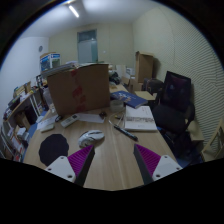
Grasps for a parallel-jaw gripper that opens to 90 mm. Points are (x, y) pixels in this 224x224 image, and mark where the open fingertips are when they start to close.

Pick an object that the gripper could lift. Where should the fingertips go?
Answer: [[97, 116], [108, 114]]

